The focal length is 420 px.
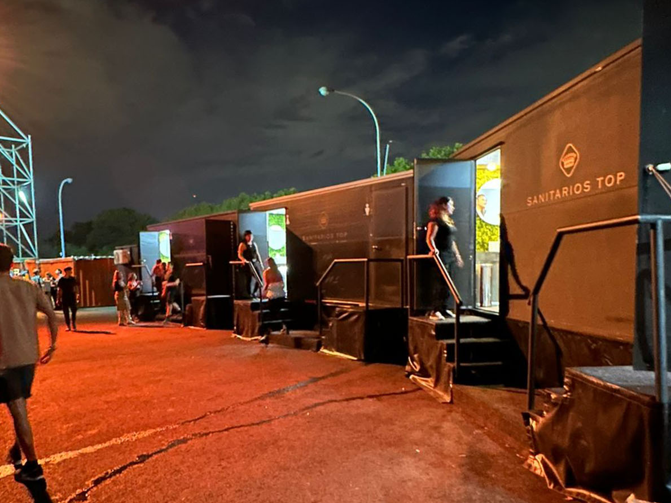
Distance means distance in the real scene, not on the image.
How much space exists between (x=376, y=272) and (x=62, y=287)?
844 centimetres

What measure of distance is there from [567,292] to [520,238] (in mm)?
1131

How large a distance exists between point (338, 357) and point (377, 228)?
106 inches

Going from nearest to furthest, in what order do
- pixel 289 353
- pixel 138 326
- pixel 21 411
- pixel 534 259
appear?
pixel 21 411 < pixel 534 259 < pixel 289 353 < pixel 138 326

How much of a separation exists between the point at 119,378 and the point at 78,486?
130 inches

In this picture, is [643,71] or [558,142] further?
[558,142]

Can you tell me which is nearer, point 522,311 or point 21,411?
point 21,411

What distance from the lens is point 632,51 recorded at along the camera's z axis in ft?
11.8

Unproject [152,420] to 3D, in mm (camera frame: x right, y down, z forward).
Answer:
(-2027, 1860, 4583)

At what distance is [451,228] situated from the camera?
21.5 ft

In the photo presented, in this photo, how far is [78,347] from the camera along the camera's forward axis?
28.4 feet

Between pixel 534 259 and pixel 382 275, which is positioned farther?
pixel 382 275

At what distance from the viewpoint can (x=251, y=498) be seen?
3.08 metres

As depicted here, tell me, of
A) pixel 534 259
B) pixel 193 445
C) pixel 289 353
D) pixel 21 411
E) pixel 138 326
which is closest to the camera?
pixel 21 411

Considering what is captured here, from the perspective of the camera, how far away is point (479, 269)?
28.4ft

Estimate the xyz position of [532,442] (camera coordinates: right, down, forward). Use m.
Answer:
(1.62, 1.58, 3.61)

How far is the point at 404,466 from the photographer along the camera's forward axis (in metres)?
3.59

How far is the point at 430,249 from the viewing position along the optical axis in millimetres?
6138

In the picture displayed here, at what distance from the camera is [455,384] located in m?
5.04

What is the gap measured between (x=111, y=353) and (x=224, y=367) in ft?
9.47

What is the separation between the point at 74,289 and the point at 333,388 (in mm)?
8935

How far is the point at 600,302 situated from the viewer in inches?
158

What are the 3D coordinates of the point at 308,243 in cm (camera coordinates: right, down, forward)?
(-66, -19, 1020)
